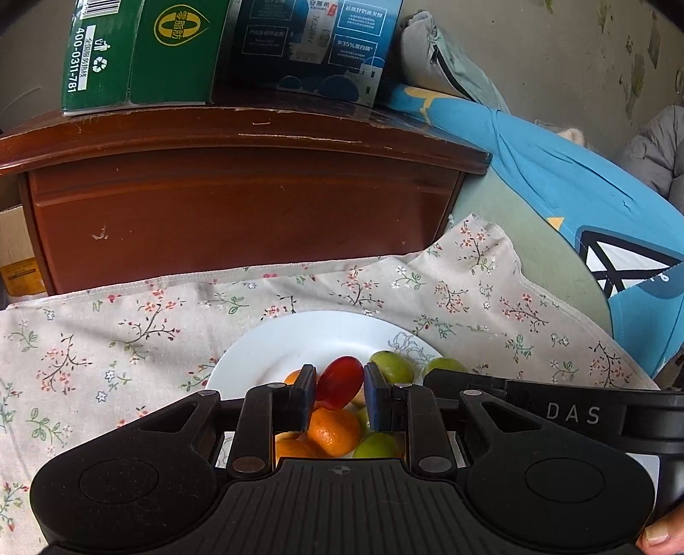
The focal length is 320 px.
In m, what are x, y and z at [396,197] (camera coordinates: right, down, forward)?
(0.056, -0.103, 0.320)

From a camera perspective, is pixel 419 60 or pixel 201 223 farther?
pixel 419 60

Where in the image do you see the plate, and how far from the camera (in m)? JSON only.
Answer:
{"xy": [273, 341], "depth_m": 0.238}

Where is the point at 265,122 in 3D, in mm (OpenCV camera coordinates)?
(-54, -121, 195)

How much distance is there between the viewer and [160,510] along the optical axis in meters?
0.04

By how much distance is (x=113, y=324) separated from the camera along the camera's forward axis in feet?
0.71

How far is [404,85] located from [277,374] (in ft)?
1.64

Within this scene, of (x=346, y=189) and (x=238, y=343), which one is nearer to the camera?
(x=238, y=343)

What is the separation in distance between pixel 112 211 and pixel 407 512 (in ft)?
0.85

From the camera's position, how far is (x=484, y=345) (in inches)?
12.06

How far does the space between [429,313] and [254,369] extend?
199mm

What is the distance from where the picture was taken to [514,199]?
309 millimetres

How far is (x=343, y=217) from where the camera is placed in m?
0.31

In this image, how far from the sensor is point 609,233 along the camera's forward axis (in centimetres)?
21.7

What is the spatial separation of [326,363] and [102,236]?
21.1 cm

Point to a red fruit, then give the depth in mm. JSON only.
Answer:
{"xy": [339, 383], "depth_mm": 144}

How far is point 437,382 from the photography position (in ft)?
0.54

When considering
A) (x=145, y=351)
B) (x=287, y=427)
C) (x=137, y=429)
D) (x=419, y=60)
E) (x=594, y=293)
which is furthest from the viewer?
(x=419, y=60)

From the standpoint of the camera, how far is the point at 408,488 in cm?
5.3
